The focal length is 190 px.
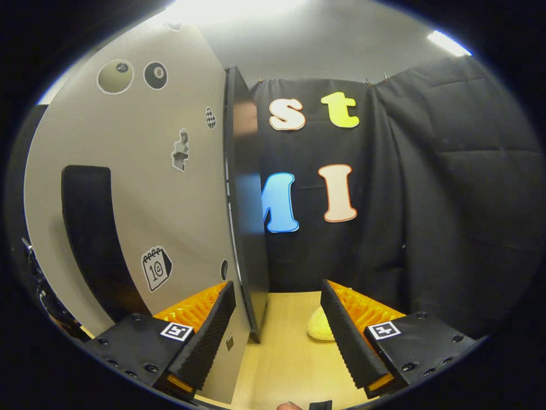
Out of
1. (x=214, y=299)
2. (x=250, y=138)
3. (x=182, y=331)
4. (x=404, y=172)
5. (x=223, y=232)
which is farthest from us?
(x=404, y=172)

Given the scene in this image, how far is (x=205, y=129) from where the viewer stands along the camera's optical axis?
0.262 m

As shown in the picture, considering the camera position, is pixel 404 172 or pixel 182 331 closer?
pixel 182 331

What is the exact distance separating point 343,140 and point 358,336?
0.941 metres

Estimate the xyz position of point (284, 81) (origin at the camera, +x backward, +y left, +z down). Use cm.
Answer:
(-87.7, -6.6, -86.4)

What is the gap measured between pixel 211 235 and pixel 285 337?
19.38 inches

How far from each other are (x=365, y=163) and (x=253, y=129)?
581 millimetres

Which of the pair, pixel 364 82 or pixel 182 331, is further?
pixel 364 82

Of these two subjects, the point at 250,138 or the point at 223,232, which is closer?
the point at 223,232

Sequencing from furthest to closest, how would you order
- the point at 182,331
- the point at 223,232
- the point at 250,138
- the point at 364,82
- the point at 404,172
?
the point at 364,82 → the point at 404,172 → the point at 250,138 → the point at 223,232 → the point at 182,331

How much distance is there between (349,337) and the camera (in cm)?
6.4

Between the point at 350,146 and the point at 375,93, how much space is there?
0.497 m

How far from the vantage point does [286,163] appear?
84.4 centimetres

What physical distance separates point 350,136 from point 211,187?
2.694 feet

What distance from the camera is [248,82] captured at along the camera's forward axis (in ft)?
2.920

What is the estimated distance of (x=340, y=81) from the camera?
0.849 meters

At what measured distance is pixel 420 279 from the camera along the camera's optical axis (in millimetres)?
528

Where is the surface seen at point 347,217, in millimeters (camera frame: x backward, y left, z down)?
(-808, -355, 65)

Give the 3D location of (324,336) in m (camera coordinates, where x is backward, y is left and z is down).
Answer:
(-0.389, -0.151, 0.441)

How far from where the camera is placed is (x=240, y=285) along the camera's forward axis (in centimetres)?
36.4

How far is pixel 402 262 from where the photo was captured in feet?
2.233

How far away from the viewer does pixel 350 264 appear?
80.4cm
